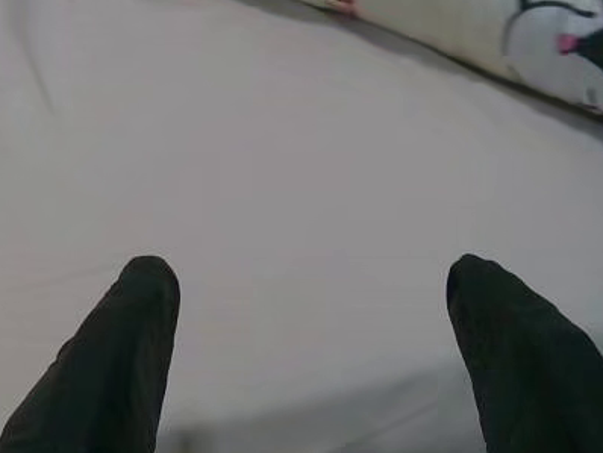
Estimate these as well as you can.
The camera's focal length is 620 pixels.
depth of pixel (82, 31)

About 15 inches

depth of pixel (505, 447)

About 3 inches

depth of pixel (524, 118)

About 13 inches

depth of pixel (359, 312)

About 10 inches

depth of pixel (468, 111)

About 13 inches

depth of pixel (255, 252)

About 11 inches

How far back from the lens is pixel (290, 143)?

About 12 inches

